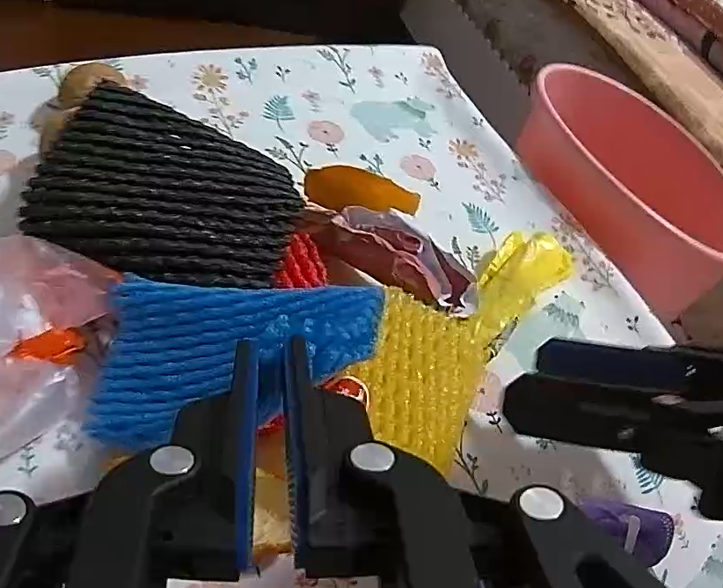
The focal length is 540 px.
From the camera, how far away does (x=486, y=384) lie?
23.1 centimetres

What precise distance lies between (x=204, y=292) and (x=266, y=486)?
2.46 inches

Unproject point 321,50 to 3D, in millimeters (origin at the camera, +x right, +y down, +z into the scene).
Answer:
(-23, -160, 332)

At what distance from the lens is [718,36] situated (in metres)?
0.73

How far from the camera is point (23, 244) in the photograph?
15.2cm

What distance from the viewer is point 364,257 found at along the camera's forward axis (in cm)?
21.2

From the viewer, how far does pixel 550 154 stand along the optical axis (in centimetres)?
33.1

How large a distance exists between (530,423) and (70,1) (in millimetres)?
1455

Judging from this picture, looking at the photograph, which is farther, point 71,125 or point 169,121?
point 169,121

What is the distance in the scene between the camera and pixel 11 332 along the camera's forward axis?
0.14 metres

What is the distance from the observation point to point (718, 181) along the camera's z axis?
15.87 inches

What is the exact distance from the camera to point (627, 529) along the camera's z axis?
0.570 ft

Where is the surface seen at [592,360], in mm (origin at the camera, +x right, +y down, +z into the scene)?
(89, 27, 194)

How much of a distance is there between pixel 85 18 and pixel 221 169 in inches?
50.64

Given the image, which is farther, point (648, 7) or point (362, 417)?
point (648, 7)

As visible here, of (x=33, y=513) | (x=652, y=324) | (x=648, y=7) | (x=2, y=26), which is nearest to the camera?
(x=33, y=513)

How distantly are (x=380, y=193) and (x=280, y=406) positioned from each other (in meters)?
0.14
